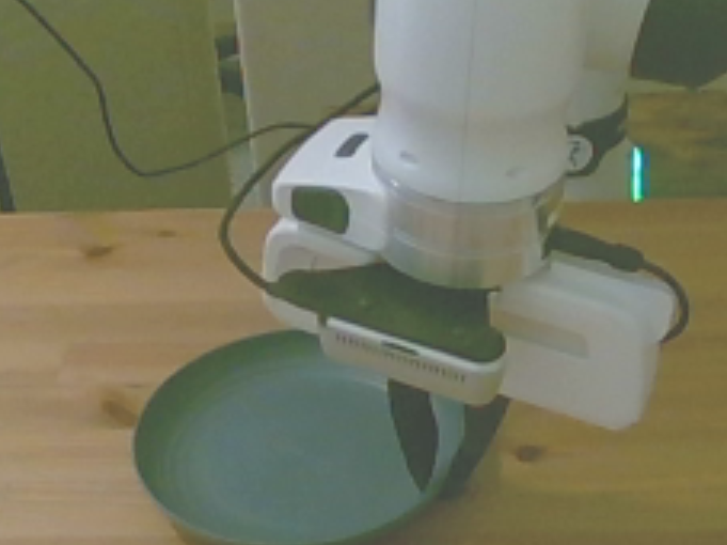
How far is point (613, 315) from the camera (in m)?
0.549
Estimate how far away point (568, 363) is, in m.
0.575
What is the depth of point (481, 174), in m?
0.511
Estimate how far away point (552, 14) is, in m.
0.470
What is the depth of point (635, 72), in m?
0.572
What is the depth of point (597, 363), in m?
0.568
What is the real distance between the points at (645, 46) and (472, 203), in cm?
11.2
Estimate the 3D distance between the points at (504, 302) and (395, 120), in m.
0.106
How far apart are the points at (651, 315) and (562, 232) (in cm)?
5.5
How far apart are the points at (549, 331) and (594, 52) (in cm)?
12.8
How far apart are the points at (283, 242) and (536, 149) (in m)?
0.146
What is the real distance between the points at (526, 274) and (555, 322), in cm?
2.7
